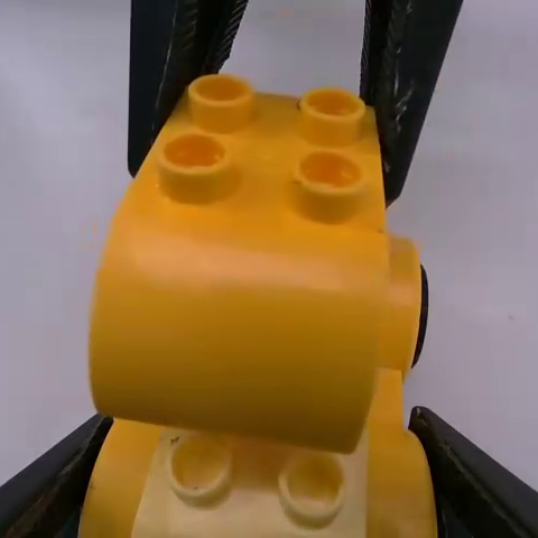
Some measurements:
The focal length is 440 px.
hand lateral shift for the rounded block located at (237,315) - 0.3 cm to the left
